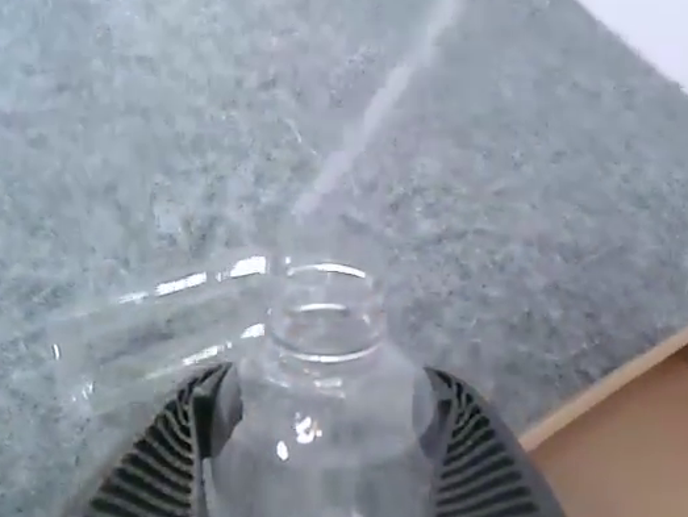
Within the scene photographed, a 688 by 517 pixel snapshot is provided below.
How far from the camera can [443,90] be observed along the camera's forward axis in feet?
1.106

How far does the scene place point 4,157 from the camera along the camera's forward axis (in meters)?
0.278

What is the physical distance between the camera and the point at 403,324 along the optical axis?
0.869 ft

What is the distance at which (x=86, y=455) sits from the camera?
0.729 ft

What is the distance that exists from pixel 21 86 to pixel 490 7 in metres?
0.272

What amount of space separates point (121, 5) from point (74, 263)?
0.152m

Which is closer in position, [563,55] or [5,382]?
[5,382]

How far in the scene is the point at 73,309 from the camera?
0.248m

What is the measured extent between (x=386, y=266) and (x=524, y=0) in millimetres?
221

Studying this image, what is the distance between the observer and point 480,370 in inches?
10.27

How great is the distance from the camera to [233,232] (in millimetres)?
275

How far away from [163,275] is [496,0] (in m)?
0.273

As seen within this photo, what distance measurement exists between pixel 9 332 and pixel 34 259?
33 mm

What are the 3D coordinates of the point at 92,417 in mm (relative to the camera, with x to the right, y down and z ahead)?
(-96, 61, 229)

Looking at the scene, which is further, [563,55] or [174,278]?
[563,55]

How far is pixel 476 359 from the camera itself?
0.263 m

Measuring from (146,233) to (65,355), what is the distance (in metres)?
0.063

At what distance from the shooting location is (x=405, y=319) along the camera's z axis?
0.267 metres

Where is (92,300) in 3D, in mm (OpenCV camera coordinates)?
(-105, 18, 251)

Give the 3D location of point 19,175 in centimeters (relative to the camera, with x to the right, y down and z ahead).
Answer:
(-14.7, -3.7, 27.4)
